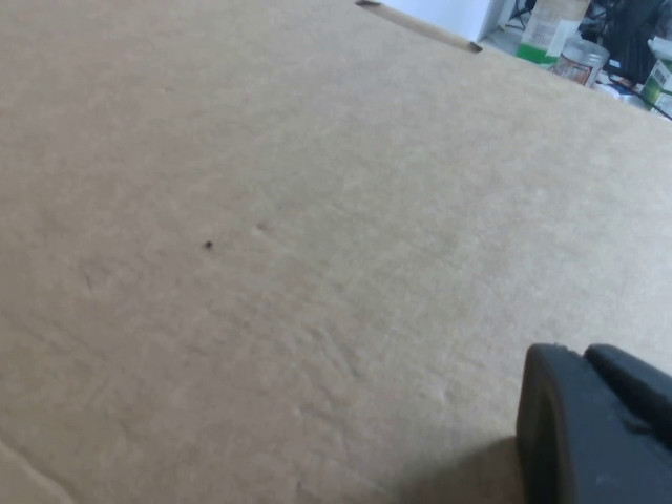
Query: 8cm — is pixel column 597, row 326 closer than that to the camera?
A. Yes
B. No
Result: B
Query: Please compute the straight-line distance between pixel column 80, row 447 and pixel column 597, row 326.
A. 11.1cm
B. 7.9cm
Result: A
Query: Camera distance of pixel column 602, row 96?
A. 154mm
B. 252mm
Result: B
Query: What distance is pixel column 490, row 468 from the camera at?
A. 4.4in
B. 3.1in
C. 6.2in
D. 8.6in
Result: A
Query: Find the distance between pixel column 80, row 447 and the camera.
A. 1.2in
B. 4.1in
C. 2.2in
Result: B
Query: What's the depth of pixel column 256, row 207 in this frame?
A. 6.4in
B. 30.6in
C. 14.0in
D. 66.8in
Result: A
